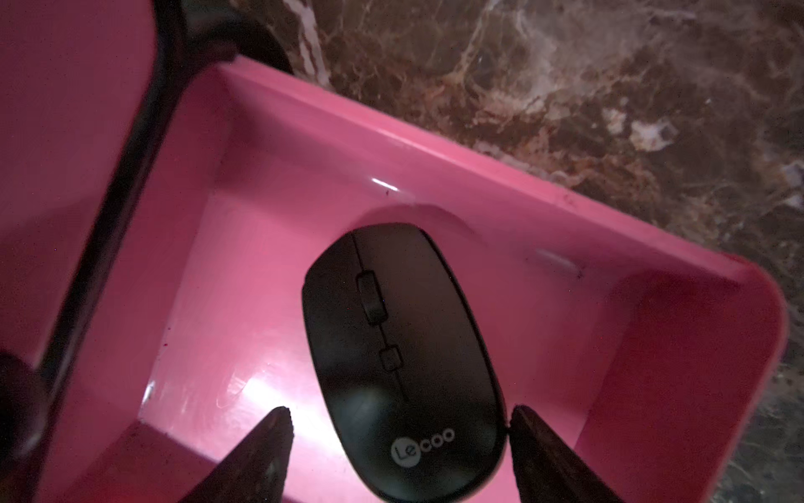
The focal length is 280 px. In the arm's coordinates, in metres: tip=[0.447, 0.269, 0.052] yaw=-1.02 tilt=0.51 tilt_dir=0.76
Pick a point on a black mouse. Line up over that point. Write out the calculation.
Black mouse: at (390, 331)
Spot straight below the gripper: (399, 419)
Offset right in the picture ≈ -0.002 m
Offset up in the picture ≈ 0.028 m
Picture right, in the arm's axes = (cos(yaw), sin(yaw)) = (cos(-1.02), sin(-1.02)) = (0.523, -0.852)
Picture up, in the arm's axes = (-sin(yaw), cos(yaw)) = (0.852, 0.523)
Move = offset right × picture right + offset up × picture up = -0.002 × (0.523, -0.852) + 0.028 × (0.852, 0.523) = (0.023, 0.016) m
New position = tip + move = (0.447, 0.269) + (0.023, 0.016) = (0.470, 0.285) m
Length of the move = √(0.023² + 0.016²) = 0.028 m
Lined up before moving (within 0.02 m)? 0.028 ≥ 0.02, so no
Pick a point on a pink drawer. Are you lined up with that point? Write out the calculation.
Pink drawer: at (478, 175)
Spot straight below the gripper: (399, 419)
Offset right in the picture ≈ 0.025 m
Offset up in the picture ≈ 0.074 m
Picture right, in the arm's axes = (cos(yaw), sin(yaw)) = (cos(-1.02), sin(-1.02)) = (0.523, -0.852)
Picture up, in the arm's axes = (-sin(yaw), cos(yaw)) = (0.852, 0.523)
Move = offset right × picture right + offset up × picture up = 0.025 × (0.523, -0.852) + 0.074 × (0.852, 0.523) = (0.076, 0.017) m
New position = tip + move = (0.447, 0.269) + (0.076, 0.017) = (0.523, 0.286) m
Length of the move = √(0.076² + 0.017²) = 0.078 m
Lined up (within 0.02 m)? 0.078 ≥ 0.02, so no
